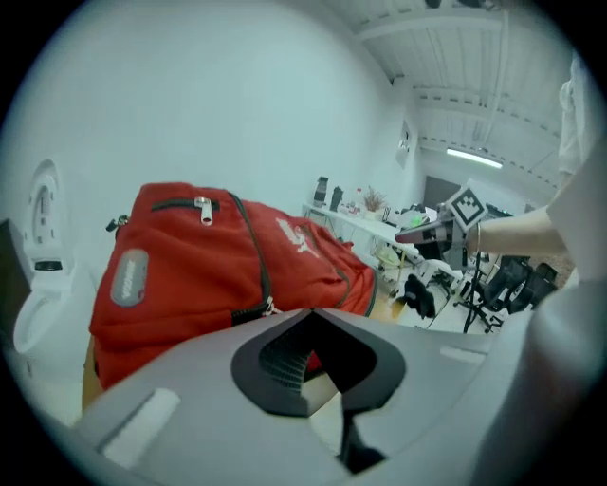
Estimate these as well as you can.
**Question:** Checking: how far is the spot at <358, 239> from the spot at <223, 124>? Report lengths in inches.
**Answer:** 72.2 inches

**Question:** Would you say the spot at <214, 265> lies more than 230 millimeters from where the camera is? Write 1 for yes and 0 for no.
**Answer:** 0

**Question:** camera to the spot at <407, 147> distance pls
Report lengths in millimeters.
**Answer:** 1663 millimeters

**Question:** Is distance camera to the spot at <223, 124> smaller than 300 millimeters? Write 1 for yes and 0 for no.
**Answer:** 0

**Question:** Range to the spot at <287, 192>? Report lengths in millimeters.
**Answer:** 1071 millimeters

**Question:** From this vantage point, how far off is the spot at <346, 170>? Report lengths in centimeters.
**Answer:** 137.7 centimeters

